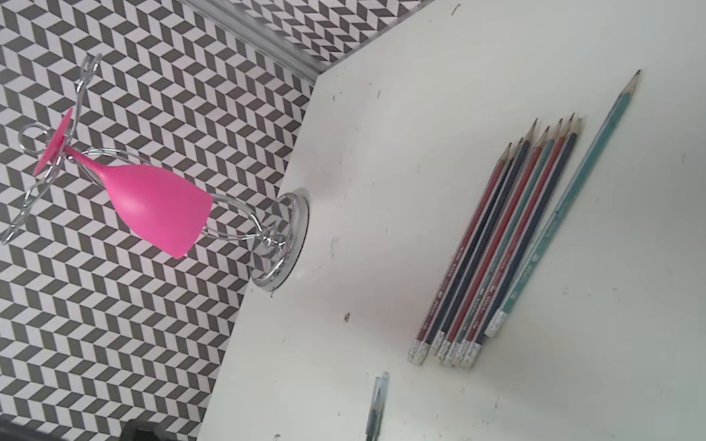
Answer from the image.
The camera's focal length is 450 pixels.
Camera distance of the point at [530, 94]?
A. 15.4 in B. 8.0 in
A. 15.4 in

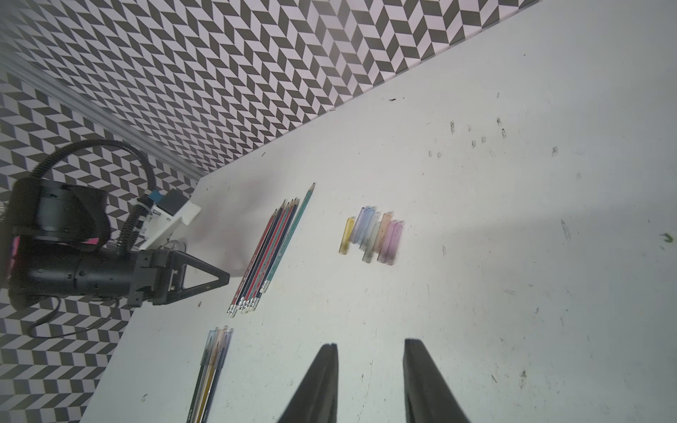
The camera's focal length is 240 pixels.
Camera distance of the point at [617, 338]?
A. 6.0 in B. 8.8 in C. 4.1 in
A. 6.0 in

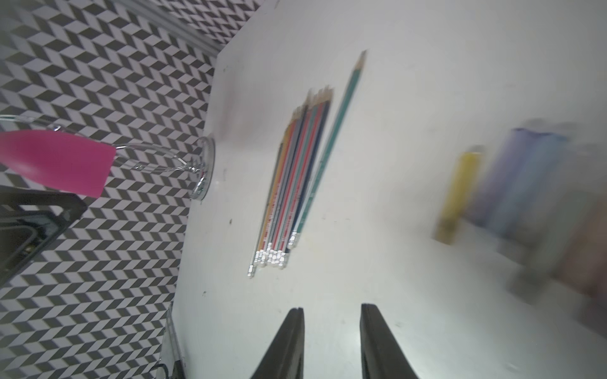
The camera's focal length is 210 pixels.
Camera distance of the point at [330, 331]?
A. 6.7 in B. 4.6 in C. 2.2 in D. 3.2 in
A. 6.7 in

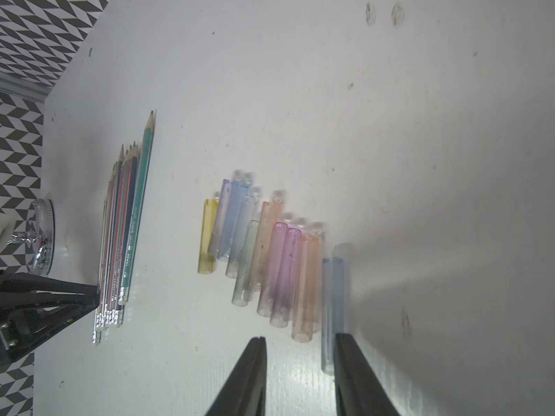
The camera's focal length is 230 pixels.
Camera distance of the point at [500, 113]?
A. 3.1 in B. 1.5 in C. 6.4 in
A. 3.1 in

